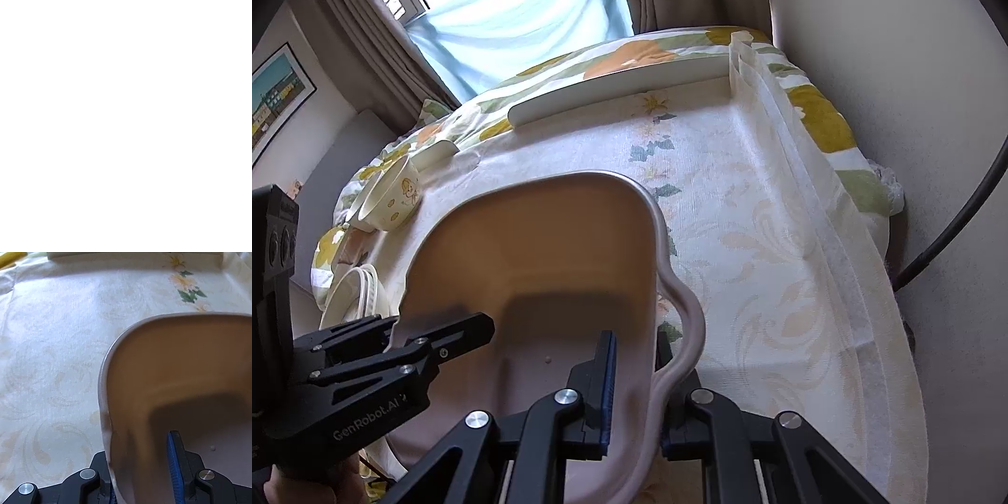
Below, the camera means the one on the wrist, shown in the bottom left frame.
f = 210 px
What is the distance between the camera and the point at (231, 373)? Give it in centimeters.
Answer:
around 13.6 centimeters
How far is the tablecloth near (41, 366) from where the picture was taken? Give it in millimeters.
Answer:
around 149 millimeters
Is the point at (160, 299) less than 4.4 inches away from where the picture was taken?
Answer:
no
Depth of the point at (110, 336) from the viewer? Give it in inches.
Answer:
around 6.5 inches
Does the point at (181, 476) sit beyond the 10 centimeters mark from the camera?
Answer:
no
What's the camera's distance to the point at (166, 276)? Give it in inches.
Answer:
around 8.3 inches
